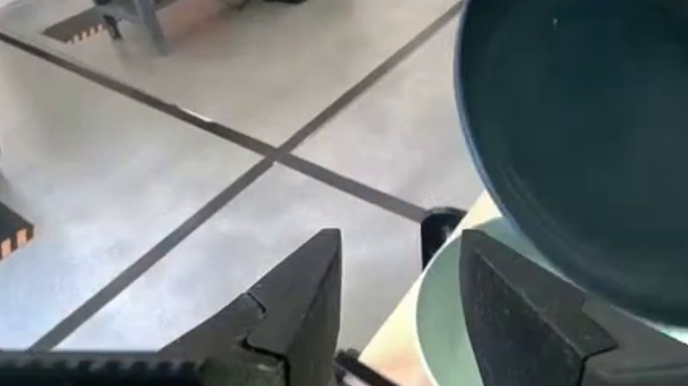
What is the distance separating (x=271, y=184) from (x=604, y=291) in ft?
6.692

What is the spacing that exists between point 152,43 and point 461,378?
3.633 meters

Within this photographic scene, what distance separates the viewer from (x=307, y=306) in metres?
0.071

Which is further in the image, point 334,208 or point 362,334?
point 334,208

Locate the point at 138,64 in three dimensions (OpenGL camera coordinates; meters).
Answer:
(-1.331, 0.837, -3.308)

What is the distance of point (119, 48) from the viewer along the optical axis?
11.667 ft

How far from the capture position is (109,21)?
3.783m

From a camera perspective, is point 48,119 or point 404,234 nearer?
point 404,234

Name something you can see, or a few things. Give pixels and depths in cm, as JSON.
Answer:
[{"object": "teal plate", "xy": [446, 326], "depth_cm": 37.7}]

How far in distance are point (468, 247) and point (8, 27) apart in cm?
512.2

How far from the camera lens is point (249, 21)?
356.9 centimetres

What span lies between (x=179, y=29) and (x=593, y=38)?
3.785 m

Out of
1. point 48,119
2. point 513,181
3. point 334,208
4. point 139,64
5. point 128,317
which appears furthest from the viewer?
point 139,64

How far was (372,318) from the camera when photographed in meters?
1.626

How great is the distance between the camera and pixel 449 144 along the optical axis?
7.322 feet

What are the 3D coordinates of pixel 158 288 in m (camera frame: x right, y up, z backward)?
(-0.656, -0.338, -1.858)

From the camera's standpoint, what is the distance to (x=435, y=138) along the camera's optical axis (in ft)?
7.469

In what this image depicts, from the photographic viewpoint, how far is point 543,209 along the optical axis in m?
0.225
